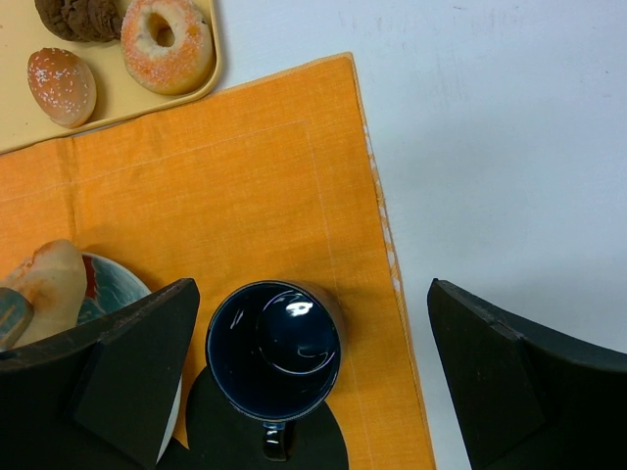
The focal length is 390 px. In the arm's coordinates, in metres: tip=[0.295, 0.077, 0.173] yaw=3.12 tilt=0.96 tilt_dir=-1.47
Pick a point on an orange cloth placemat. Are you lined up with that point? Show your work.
Orange cloth placemat: at (236, 188)
Going straight down, the gripper lands at: (351, 277)
Gap right in the image ≈ -0.101 m
Gap up in the image ≈ 0.079 m
Image right, in the arm's axes = (cos(yaw), sin(yaw)) = (cos(3.12), sin(3.12)) = (-1.000, 0.022)
Image up, in the arm's axes = (-sin(yaw), cos(yaw)) = (-0.022, -1.000)
Move = gap right * image right + gap up * image up = -0.101 * (-1.000, 0.022) + 0.079 * (-0.022, -1.000) = (0.099, -0.081) m
Goal = tip + move = (0.295, 0.077) + (0.099, -0.081) = (0.394, -0.004) m
Length of the move = sqrt(0.099^2 + (-0.081)^2) = 0.128 m
Lined up (within 0.02 m)? 0.128 >= 0.02, so no
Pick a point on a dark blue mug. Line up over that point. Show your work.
Dark blue mug: at (275, 335)
Going straight down, the gripper lands at: (351, 277)
Gap right in the image ≈ -0.063 m
Gap up in the image ≈ -0.047 m
Image right, in the arm's axes = (cos(yaw), sin(yaw)) = (cos(3.12), sin(3.12)) = (-1.000, 0.022)
Image up, in the arm's axes = (-sin(yaw), cos(yaw)) = (-0.022, -1.000)
Move = gap right * image right + gap up * image up = -0.063 * (-1.000, 0.022) + (-0.047) * (-0.022, -1.000) = (0.064, 0.046) m
Goal = tip + move = (0.295, 0.077) + (0.064, 0.046) = (0.359, 0.123) m
Length of the move = sqrt(0.064^2 + 0.046^2) = 0.079 m
Lined up to begin with (within 0.02 m)? 0.079 >= 0.02, so no
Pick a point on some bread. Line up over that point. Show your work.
Bread: at (62, 82)
Going straight down, the gripper lands at: (351, 277)
Gap right in the image ≈ -0.251 m
Gap up in the image ≈ 0.175 m
Image right, in the arm's axes = (cos(yaw), sin(yaw)) = (cos(3.12), sin(3.12)) = (-1.000, 0.022)
Image up, in the arm's axes = (-sin(yaw), cos(yaw)) = (-0.022, -1.000)
Move = gap right * image right + gap up * image up = -0.251 * (-1.000, 0.022) + 0.175 * (-0.022, -1.000) = (0.247, -0.181) m
Goal = tip + move = (0.295, 0.077) + (0.247, -0.181) = (0.542, -0.104) m
Length of the move = sqrt(0.247^2 + (-0.181)^2) = 0.306 m
Lined up to begin with (within 0.02 m)? 0.306 >= 0.02, so no
